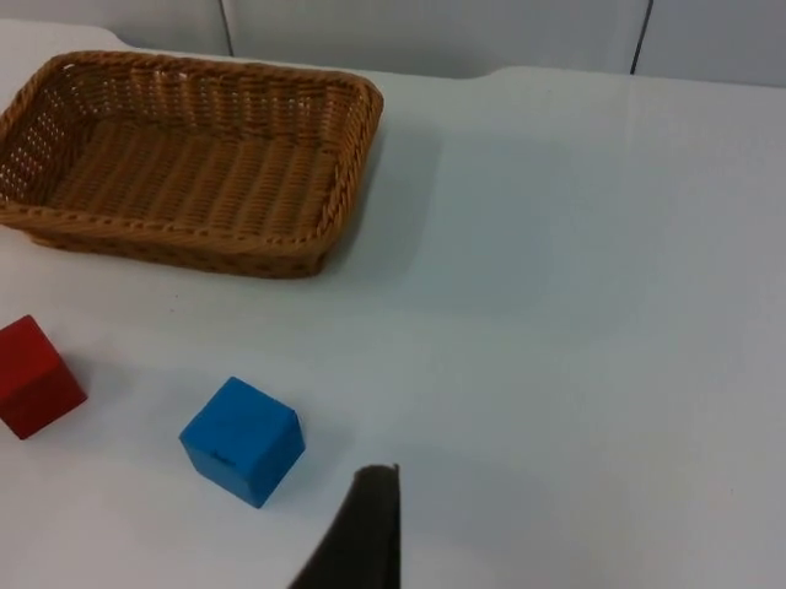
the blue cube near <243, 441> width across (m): 0.065
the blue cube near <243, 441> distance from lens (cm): 43.2
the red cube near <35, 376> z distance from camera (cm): 46.3
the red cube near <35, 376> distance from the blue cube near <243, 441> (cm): 14.1
